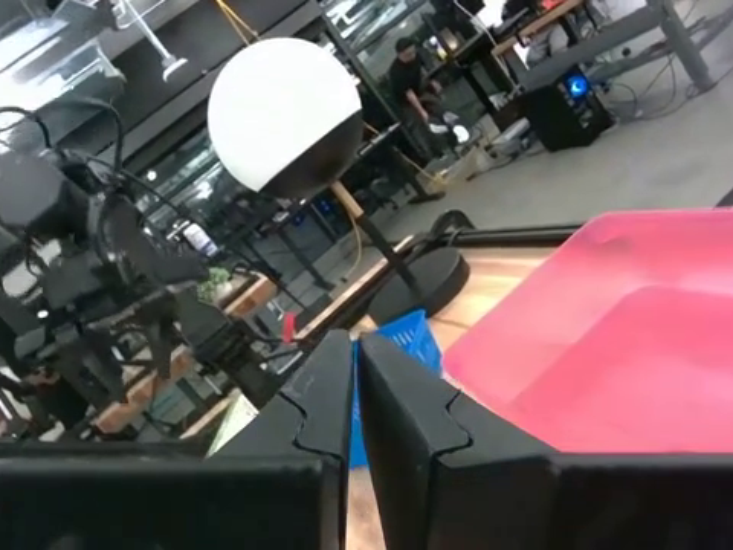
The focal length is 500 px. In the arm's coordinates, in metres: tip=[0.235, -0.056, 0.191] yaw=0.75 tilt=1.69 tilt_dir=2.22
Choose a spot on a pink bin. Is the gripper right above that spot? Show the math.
Pink bin: pixel (634, 356)
Spot straight below the gripper: below the image
Offset right in the image ≈ 0.111 m
Offset up in the image ≈ 0.226 m
Image right, in the arm's axes = (cos(yaw), sin(yaw)) = (cos(0.75), sin(0.75)) = (0.732, 0.682)
Image up, in the arm's axes = (-sin(yaw), cos(yaw)) = (-0.682, 0.732)
Move = offset right · image right + offset up · image up = 0.111 · (0.732, 0.682) + 0.226 · (-0.682, 0.732) = (-0.073, 0.241) m
New position = tip + move = (0.235, -0.056) + (-0.073, 0.241) = (0.162, 0.185) m
Length of the move = √((-0.073)² + 0.241²) = 0.252 m
Lined up (within 0.02 m)? 0.252 ≥ 0.02, so no
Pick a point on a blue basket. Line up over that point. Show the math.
Blue basket: pixel (406, 330)
Spot straight below the gripper: below the image
Offset right in the image ≈ -0.012 m
Offset up in the image ≈ 0.399 m
Image right, in the arm's axes = (cos(yaw), sin(yaw)) = (cos(0.75), sin(0.75)) = (0.732, 0.682)
Image up, in the arm's axes = (-sin(yaw), cos(yaw)) = (-0.682, 0.732)
Move = offset right · image right + offset up · image up = -0.012 · (0.732, 0.682) + 0.399 · (-0.682, 0.732) = (-0.281, 0.284) m
New position = tip + move = (0.235, -0.056) + (-0.281, 0.284) = (-0.046, 0.228) m
Length of the move = √((-0.281)² + 0.284²) = 0.400 m
Lined up before the move (within 0.02 m)? 0.400 ≥ 0.02, so no
